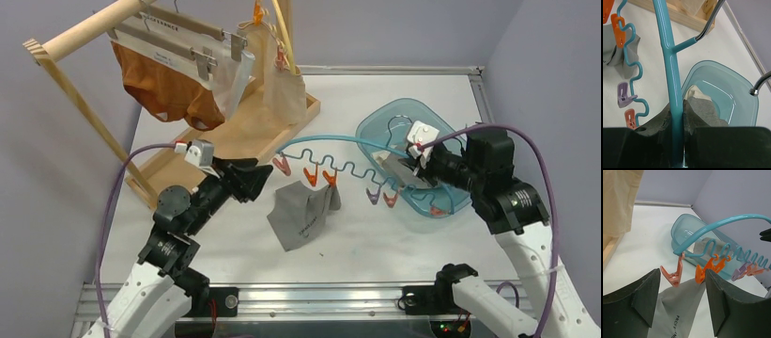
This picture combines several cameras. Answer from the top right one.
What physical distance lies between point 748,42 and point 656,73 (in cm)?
45.7

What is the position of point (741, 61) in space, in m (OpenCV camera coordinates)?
(0.228, -0.095, 0.589)

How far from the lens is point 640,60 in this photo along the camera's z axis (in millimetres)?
419

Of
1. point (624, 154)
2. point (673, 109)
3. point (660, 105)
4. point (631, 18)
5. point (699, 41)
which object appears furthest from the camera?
point (699, 41)

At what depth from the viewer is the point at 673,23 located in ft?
1.640

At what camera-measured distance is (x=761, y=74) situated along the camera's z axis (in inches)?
24.56

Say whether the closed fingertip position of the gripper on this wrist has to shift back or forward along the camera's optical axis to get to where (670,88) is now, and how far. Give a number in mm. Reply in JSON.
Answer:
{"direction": "back", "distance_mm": 45}

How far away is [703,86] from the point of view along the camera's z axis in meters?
0.474

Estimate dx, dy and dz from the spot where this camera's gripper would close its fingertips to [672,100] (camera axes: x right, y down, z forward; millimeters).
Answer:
(-3, -8, -45)

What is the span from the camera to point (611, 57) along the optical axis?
0.382 metres

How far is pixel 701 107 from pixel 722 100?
4.43 inches

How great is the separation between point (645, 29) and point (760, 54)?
506 millimetres

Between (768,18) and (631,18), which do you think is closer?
(631,18)

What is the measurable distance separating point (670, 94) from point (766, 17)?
2.030ft

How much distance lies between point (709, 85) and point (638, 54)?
0.252 meters

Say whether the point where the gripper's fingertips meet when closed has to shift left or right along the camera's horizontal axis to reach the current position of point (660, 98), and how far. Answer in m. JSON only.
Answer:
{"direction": "left", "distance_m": 0.072}

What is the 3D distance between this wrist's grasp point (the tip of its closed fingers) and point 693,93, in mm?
277

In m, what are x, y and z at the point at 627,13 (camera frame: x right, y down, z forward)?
(-0.192, -0.229, 0.440)

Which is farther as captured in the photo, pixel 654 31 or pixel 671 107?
pixel 654 31

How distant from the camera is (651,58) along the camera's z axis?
43.5 cm

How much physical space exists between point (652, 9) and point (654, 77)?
0.236m

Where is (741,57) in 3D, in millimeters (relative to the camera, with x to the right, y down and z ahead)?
(234, -113, 595)

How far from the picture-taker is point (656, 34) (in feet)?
1.520

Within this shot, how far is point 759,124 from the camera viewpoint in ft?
1.801

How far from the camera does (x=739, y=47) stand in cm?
60.5

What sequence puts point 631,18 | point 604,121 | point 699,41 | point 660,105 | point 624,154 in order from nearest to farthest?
point 624,154 < point 604,121 < point 660,105 < point 631,18 < point 699,41

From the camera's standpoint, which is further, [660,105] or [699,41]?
[699,41]
